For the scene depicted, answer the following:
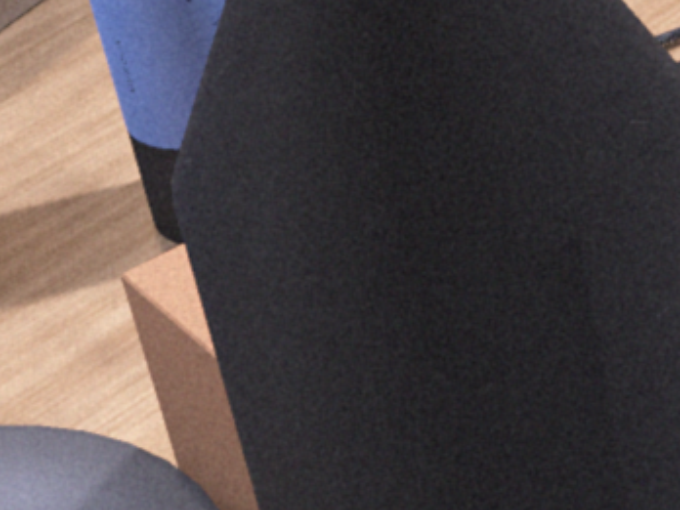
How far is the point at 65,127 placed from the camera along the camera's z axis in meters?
0.938

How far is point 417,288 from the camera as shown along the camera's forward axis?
0.379 metres

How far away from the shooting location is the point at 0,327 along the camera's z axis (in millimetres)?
830

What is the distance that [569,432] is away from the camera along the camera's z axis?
1.301ft

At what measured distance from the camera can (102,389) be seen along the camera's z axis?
0.788 meters

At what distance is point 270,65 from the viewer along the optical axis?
0.384 m

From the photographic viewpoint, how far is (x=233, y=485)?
0.672 metres

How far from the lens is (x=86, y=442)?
2.379 feet
